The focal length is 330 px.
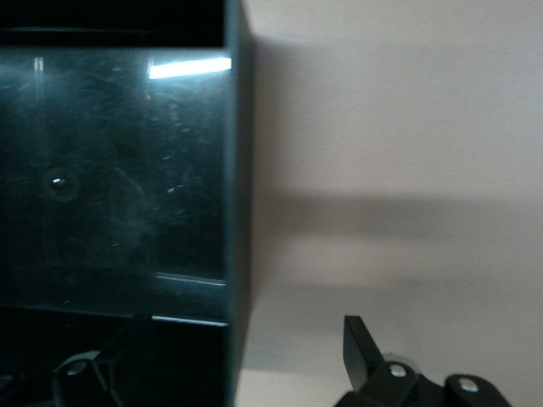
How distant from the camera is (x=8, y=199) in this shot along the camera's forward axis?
26.2cm

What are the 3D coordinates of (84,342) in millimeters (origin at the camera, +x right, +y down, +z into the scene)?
(-144, 105, 247)

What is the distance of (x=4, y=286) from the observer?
0.900 feet

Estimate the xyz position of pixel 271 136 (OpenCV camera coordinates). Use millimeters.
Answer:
(-2, -49, 234)

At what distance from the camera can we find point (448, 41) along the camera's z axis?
21.0 cm

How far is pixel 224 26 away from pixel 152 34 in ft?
0.174

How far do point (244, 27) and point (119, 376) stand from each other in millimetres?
172

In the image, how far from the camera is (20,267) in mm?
272

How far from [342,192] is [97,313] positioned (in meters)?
0.223

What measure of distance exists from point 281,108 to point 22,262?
0.811 feet

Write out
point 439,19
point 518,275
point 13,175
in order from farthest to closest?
point 13,175 > point 518,275 > point 439,19

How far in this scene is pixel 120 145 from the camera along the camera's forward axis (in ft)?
0.805

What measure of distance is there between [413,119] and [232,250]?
0.155m

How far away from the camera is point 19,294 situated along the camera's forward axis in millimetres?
275

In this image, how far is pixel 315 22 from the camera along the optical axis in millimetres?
217

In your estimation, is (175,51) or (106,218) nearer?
(175,51)

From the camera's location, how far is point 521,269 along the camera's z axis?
23.3 cm

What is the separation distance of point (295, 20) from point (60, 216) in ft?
0.762

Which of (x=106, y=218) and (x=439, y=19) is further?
(x=106, y=218)

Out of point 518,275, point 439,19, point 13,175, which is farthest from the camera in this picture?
point 13,175

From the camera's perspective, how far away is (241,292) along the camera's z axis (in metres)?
0.202

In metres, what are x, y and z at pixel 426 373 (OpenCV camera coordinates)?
(0.120, 0.133, 0.256)

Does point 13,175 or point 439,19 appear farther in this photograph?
point 13,175
